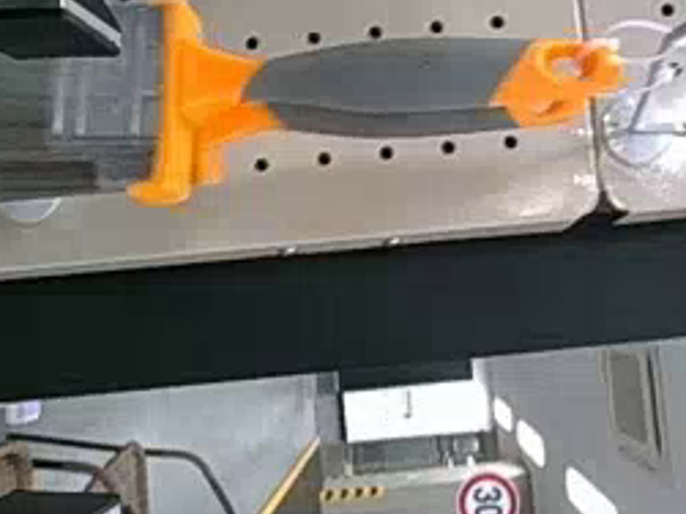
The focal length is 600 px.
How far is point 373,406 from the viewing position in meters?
4.869

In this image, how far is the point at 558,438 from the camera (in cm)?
414.4

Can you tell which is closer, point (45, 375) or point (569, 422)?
point (45, 375)

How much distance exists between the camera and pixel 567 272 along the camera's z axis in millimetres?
283

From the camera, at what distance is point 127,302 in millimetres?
306

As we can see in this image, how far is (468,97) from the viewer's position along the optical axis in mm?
182

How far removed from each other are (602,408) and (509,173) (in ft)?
12.843

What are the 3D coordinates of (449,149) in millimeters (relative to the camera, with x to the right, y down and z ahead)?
(51, -51, 278)

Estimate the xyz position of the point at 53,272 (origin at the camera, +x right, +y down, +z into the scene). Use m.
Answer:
(-0.136, 0.007, 0.297)

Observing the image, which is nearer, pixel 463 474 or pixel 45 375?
pixel 45 375

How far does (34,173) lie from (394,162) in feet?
0.472

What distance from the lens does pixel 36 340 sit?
1.016 ft

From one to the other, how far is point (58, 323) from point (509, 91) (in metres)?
0.245

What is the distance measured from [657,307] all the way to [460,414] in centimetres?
474.8

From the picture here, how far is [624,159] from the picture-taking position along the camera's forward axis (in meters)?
0.262

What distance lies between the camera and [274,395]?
4.321m

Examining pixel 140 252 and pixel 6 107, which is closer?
pixel 6 107

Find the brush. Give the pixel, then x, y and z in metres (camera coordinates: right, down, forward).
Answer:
[367,80], at (0.008, -0.055, 0.185)

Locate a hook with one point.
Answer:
(646, 88)
